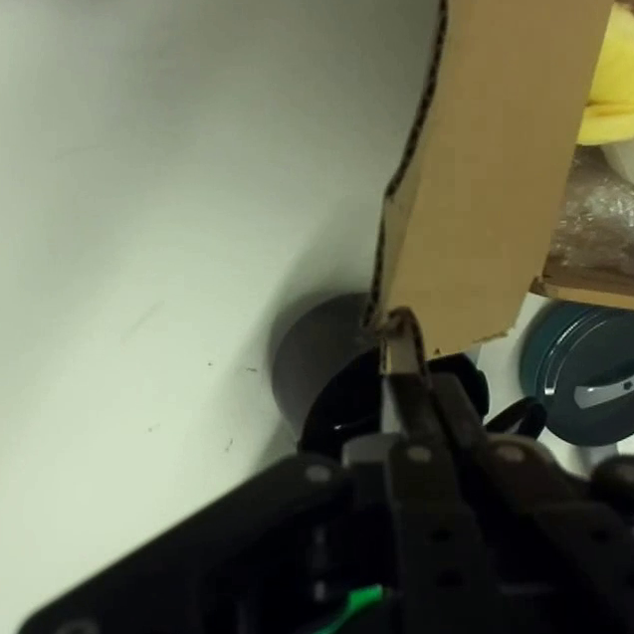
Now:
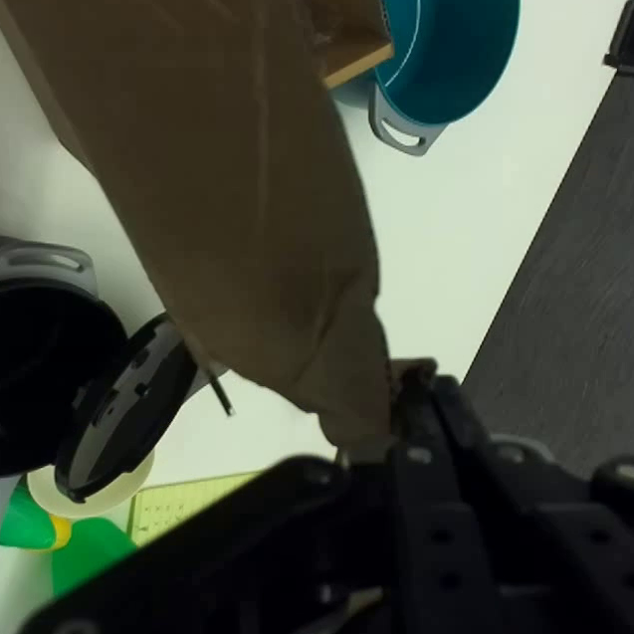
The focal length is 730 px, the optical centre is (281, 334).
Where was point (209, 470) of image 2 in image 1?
hidden
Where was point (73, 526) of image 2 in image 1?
hidden
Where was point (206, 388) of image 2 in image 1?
hidden
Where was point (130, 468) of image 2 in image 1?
hidden
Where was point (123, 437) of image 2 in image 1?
hidden
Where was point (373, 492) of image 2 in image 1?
on the gripper
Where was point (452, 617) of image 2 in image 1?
on the gripper
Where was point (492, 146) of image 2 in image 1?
out of view
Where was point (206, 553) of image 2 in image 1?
on the gripper
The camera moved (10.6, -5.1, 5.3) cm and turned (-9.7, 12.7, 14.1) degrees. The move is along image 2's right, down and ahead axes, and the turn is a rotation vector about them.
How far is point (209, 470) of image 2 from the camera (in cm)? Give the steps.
Match in image 1: hidden, so can't triangulate
Estimated depth ≈ 57.6 cm
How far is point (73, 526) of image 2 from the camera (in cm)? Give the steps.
Match in image 1: hidden, so can't triangulate
Estimated depth ≈ 50.7 cm
